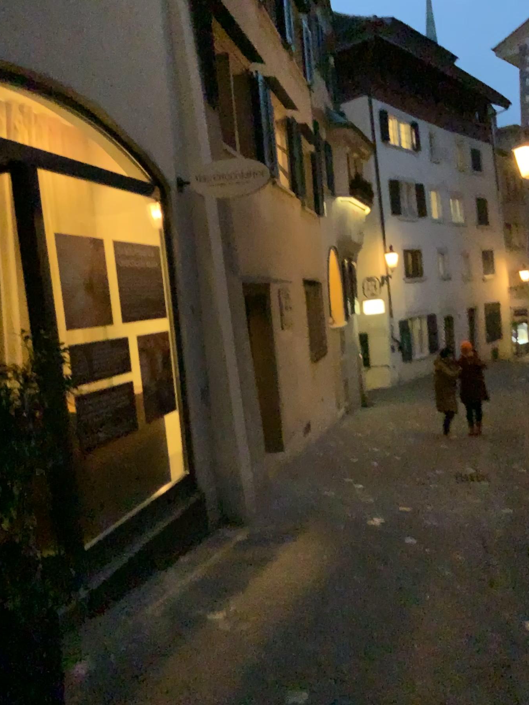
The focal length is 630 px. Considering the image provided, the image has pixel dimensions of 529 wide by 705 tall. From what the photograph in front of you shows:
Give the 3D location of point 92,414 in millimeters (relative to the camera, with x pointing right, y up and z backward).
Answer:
(-964, -348, -3523)

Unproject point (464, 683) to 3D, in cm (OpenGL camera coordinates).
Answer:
(82, -136, -260)

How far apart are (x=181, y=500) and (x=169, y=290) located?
59.9 inches

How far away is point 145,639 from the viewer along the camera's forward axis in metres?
3.02

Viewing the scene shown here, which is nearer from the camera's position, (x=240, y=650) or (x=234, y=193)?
(x=240, y=650)

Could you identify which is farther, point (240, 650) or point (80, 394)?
point (80, 394)

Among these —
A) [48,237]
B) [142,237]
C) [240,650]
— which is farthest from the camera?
[142,237]

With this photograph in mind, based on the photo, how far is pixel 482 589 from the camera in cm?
361

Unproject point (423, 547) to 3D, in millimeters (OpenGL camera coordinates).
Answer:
(1092, -1341, -4346)

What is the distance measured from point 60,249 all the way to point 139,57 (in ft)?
5.57

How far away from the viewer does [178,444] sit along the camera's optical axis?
15.0 ft

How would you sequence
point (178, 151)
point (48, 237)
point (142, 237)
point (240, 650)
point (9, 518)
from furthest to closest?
point (178, 151), point (142, 237), point (48, 237), point (240, 650), point (9, 518)

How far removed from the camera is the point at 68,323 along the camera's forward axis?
342 centimetres

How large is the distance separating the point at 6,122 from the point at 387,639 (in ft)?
9.95

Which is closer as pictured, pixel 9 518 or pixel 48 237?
pixel 9 518

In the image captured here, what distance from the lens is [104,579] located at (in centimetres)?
345

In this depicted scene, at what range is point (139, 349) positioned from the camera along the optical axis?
13.5 ft

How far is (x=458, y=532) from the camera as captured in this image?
465 centimetres

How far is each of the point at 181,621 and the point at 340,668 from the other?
2.97 ft

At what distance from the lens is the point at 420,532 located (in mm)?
4670

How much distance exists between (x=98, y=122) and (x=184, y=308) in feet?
4.87

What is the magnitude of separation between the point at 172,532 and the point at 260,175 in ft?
8.80

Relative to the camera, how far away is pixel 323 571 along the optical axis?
154 inches
